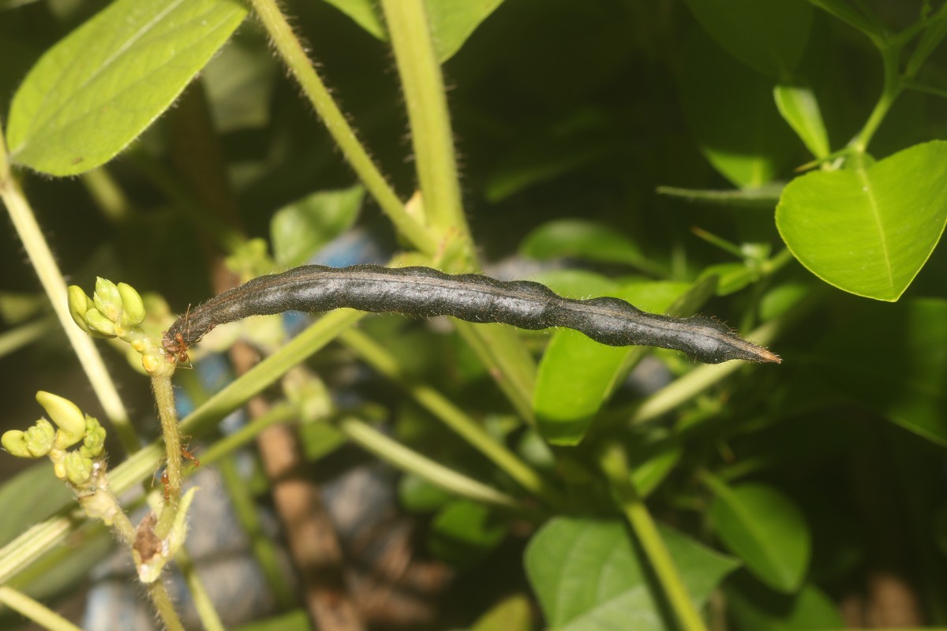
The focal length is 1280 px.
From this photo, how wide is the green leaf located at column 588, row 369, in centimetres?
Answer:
My estimate is 1.0 cm.
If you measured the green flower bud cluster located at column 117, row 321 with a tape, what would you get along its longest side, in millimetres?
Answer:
13 mm or so.
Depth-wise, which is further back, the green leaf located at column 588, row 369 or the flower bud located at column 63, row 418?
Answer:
That's the green leaf.
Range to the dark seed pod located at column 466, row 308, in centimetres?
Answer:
It's about 12.3 cm away.
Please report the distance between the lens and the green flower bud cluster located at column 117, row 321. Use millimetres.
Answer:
I'd say 125 mm.
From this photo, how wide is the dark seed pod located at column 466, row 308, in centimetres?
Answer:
Probably around 0.4 cm.
